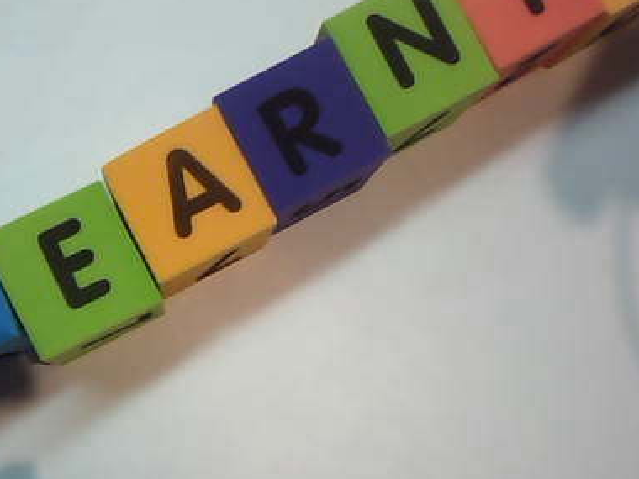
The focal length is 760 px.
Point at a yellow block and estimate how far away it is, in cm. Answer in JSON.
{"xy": [189, 197], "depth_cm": 27.9}
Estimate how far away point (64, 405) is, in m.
0.323
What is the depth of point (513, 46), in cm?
29.0
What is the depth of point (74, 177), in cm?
32.9
